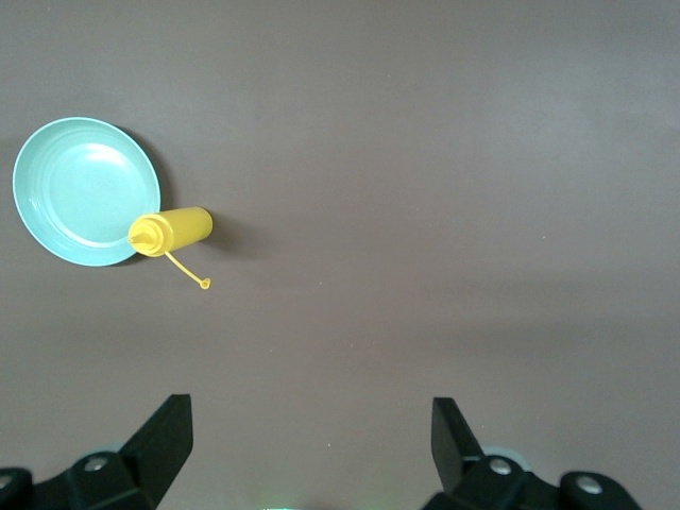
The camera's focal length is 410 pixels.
- gripper centering move for the yellow squeeze bottle @ (156, 234): Left by 7.2 inches; up by 2.0 inches
